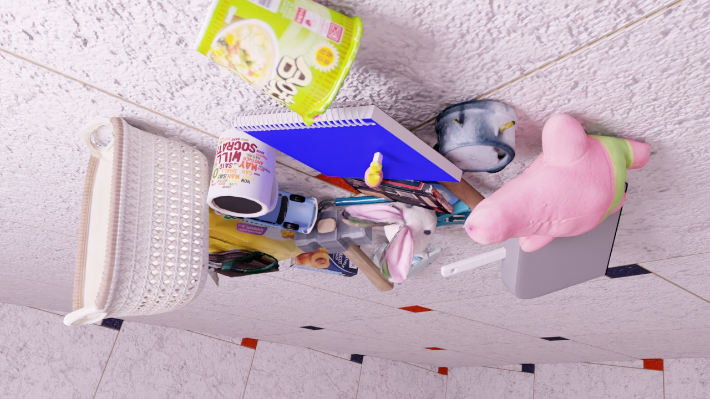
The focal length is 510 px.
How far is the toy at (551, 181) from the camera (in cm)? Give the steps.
Edge pixels: (577, 121), (477, 243)
True size ~ 17.8 cm
Size in the image = sqrt((577 - 477)**2 + (243 - 121)**2) = 158 px
Distance = focal length * true size / size in the image = 510 * 17.8 / 158 = 57.5 cm
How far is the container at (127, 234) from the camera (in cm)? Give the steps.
Edge pixels: (117, 117), (96, 322)
True size ~ 26.1 cm
Size in the image = sqrt((117 - 96)**2 + (322 - 117)**2) = 206 px
Distance = focal length * true size / size in the image = 510 * 26.1 / 206 = 64.6 cm
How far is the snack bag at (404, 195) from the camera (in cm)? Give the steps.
Edge pixels: (342, 179), (452, 205)
True size ~ 14.9 cm
Size in the image = sqrt((452 - 342)**2 + (205 - 179)**2) = 113 px
Distance = focal length * true size / size in the image = 510 * 14.9 / 113 = 67.2 cm
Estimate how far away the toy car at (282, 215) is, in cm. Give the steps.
Edge pixels: (241, 218), (311, 231)
True size ~ 10.8 cm
Size in the image = sqrt((311 - 241)**2 + (231 - 218)**2) = 71 px
Distance = focal length * true size / size in the image = 510 * 10.8 / 71 = 77.6 cm
